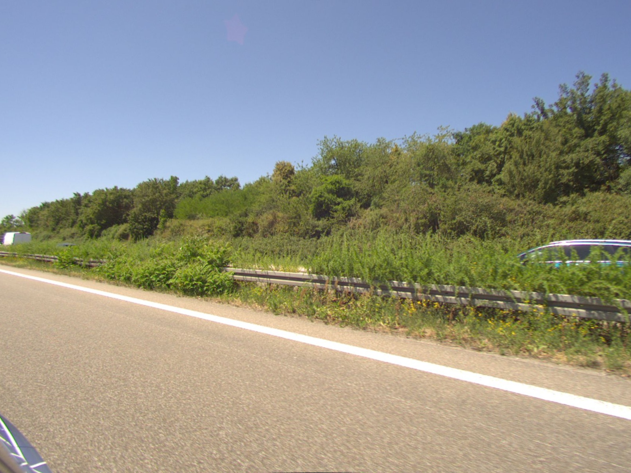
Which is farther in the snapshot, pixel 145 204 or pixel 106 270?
pixel 145 204

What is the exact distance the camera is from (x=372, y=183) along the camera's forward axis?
39.4 metres

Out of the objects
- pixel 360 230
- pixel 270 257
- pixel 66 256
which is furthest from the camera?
pixel 360 230

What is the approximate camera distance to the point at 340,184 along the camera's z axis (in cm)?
4020

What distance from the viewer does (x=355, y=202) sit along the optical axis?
3901cm

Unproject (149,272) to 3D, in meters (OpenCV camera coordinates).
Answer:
(-5.33, 1.12, 12.66)

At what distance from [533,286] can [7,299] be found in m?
12.2

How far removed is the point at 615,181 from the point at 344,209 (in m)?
21.7

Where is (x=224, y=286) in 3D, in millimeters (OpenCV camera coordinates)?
(-2386, 1284, 10349)

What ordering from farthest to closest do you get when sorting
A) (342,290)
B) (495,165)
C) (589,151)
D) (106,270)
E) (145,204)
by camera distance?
(145,204) > (495,165) > (589,151) > (106,270) > (342,290)

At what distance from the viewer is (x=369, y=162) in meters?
45.8

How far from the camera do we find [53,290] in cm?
1207

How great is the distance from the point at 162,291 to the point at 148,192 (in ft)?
200

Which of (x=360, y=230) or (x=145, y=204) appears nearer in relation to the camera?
(x=360, y=230)

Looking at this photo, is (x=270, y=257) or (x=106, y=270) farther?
(x=106, y=270)

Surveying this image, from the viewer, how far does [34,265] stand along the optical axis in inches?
895

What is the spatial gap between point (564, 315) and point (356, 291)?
12.2ft

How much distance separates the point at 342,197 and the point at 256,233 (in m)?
12.4

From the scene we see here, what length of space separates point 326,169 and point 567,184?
24197 mm

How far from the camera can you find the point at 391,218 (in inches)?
1403

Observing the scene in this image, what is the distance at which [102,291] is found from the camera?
38.7 ft

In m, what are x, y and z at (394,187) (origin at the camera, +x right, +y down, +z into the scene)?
(7.40, -4.42, 36.65)

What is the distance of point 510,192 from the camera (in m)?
29.7
